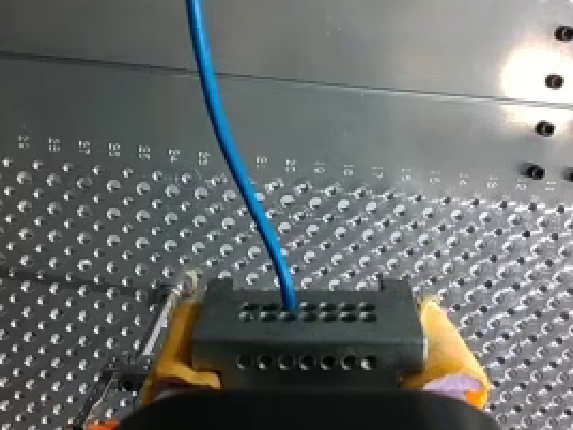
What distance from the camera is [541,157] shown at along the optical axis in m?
0.438

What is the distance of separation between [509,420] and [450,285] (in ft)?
0.411

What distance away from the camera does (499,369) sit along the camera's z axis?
0.484 m

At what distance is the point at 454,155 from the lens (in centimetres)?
43.8

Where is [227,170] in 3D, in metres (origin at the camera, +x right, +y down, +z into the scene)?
(-0.040, -0.031, 0.443)

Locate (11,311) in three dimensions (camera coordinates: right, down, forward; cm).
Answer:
(-20.1, 7.0, 47.4)

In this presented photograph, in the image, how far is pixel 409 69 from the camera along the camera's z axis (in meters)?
0.423

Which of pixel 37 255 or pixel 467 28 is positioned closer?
pixel 467 28

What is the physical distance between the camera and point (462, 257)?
46.1 centimetres

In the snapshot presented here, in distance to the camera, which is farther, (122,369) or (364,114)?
(364,114)

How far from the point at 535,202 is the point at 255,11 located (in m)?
0.230

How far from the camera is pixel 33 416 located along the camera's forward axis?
0.498 meters

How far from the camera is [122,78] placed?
427 millimetres

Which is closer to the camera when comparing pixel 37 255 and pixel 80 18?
pixel 80 18

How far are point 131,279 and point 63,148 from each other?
0.102 m

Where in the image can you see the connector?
(308, 330)

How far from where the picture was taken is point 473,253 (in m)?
0.458

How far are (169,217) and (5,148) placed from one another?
0.386ft
